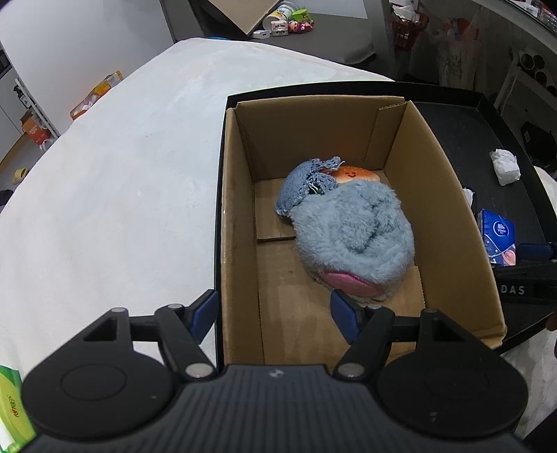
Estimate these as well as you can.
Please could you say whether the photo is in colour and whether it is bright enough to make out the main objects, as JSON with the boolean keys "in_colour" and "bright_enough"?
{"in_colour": true, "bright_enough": true}
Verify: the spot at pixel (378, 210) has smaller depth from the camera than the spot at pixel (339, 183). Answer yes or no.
Yes.
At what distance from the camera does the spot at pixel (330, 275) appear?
As far as I can tell, the spot at pixel (330, 275) is 163 millimeters from the camera.
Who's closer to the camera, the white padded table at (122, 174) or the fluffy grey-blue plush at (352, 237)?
Between the fluffy grey-blue plush at (352, 237) and the white padded table at (122, 174), the nearer to the camera turns out to be the fluffy grey-blue plush.
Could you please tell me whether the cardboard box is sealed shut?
No, it's open.
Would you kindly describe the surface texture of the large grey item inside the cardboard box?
It looks soft and fluffy, like plush fur.
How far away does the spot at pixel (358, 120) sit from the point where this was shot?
The z-distance from the camera to the spot at pixel (358, 120) is 196 millimeters.
